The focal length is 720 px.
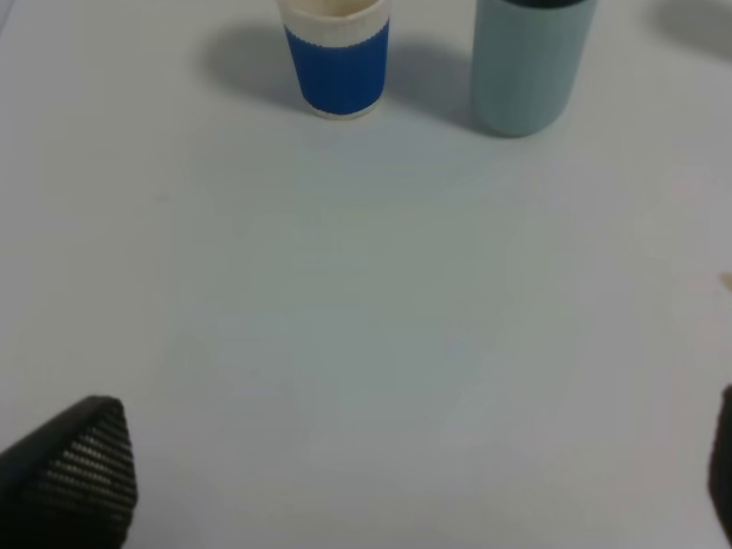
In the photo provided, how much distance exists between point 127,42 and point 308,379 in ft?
1.048

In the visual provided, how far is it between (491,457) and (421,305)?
8.6 cm

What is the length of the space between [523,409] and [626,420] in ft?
0.147

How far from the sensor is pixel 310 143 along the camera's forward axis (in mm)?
448

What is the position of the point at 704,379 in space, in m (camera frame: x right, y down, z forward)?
(0.156, 0.048, 0.334)

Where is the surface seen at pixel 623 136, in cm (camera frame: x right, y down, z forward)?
(15.7, -8.4, 43.9)

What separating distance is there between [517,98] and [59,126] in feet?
0.950

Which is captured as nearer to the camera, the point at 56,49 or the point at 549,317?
the point at 549,317

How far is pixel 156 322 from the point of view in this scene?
36.8 cm

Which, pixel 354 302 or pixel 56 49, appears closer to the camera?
pixel 354 302

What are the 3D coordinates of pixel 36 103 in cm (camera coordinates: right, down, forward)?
(-21.9, -11.4, 48.3)

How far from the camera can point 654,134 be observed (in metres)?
0.439

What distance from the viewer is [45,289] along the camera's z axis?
0.385m

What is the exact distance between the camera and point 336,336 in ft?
1.176

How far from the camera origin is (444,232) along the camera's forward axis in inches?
15.65

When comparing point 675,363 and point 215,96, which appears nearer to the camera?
point 675,363

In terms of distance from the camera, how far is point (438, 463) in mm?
317

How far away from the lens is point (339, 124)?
45.9 centimetres

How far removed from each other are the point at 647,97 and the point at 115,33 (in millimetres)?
376

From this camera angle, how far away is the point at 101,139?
45.8 centimetres

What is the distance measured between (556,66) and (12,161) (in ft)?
1.084
